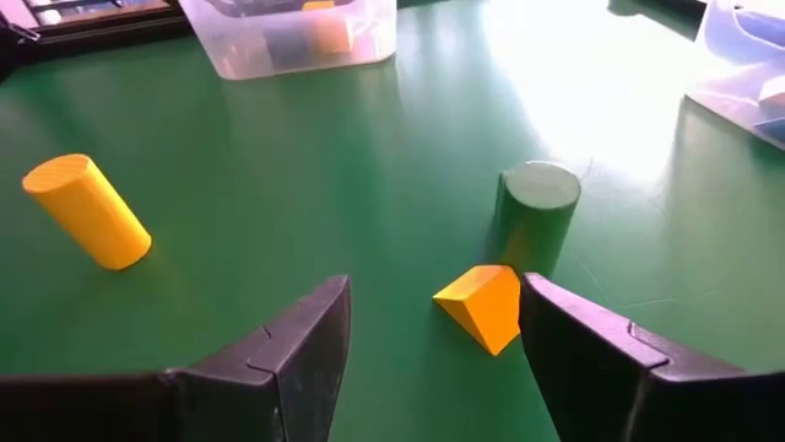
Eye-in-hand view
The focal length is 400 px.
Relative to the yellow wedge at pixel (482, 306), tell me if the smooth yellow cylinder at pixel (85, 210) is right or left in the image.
left
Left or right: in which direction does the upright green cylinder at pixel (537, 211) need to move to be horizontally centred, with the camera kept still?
left
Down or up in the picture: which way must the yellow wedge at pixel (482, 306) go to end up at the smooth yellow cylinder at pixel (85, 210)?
up
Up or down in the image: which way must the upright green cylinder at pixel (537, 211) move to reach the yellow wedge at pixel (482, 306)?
down
